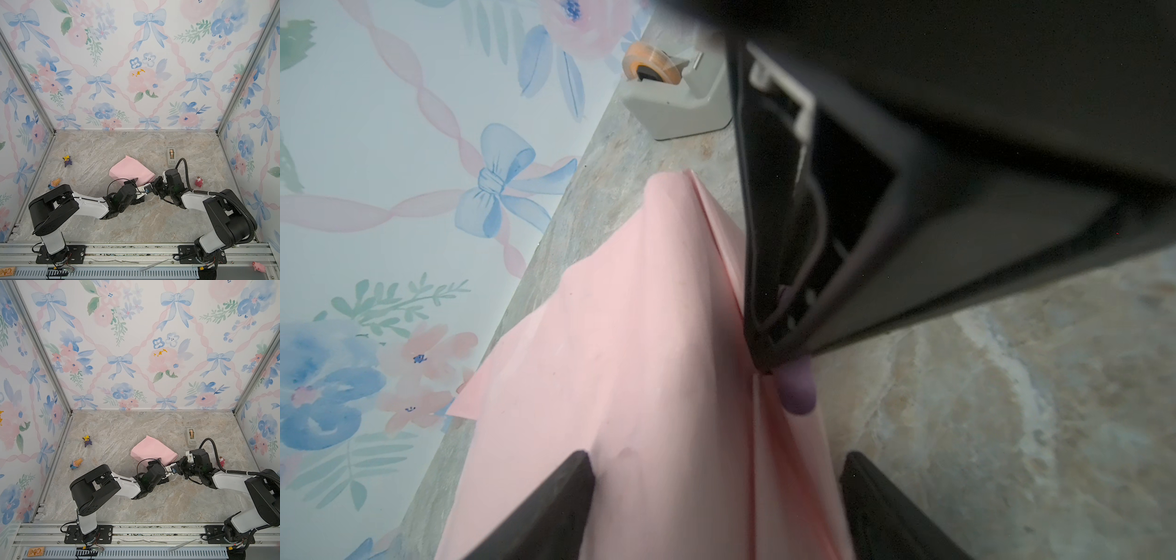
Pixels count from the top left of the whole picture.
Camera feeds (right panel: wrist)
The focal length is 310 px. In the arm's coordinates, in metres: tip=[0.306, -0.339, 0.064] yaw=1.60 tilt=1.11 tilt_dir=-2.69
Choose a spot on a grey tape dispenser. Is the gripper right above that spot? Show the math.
Grey tape dispenser: pixel (675, 105)
Spot straight below the gripper: (722, 462)
Gap right in the picture ≈ -0.058 m
Gap up in the picture ≈ 0.232 m
Picture right, in the arm's axes = (cos(yaw), sin(yaw)) = (cos(1.60), sin(1.60)) = (-0.029, 1.000)
Picture up, in the arm's axes = (-sin(yaw), cos(yaw)) = (-1.000, -0.029)
Move = gap right × picture right + gap up × picture up = -0.058 × (-0.029, 1.000) + 0.232 × (-1.000, -0.029) = (-0.230, -0.065) m
Target = tip + move = (0.306, -0.339) + (-0.230, -0.065) = (0.076, -0.404) m
Distance to move = √((-0.230)² + (-0.065)²) = 0.239 m
Lined up (within 0.02 m)? 0.239 ≥ 0.02, so no
